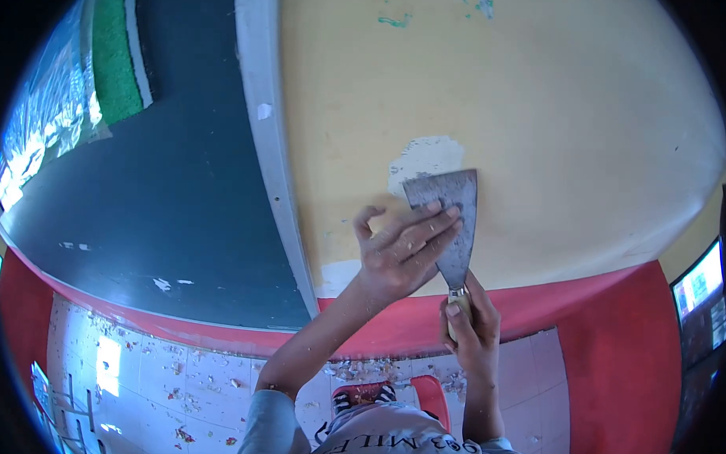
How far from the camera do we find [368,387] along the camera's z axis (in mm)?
1135

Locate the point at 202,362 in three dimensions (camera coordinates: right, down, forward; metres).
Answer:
(-1.223, 1.008, 1.335)

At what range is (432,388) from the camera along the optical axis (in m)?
0.91

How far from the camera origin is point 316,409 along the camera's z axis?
1.31m

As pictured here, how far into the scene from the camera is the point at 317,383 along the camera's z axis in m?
1.40

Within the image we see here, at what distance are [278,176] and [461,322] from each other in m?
0.23

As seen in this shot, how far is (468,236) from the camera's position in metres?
0.23

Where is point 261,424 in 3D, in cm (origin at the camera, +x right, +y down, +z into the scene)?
(-12.6, 24.1, 20.6)

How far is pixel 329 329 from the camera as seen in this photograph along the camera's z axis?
28.7 cm

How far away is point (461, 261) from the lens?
23.7 cm

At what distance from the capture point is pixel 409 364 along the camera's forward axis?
1.55 metres

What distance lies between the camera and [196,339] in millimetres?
1338

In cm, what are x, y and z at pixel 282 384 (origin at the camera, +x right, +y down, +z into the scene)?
(-11.9, 23.0, 28.9)
